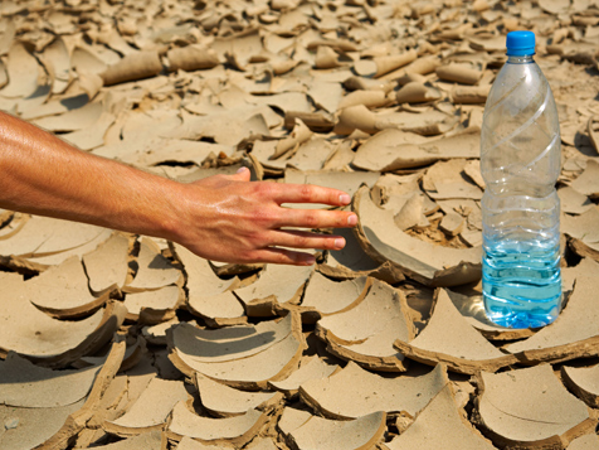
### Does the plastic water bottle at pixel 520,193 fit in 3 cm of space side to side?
no

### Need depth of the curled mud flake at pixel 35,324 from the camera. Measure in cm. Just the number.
94

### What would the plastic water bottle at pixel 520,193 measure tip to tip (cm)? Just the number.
32

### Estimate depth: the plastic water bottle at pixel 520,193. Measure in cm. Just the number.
103

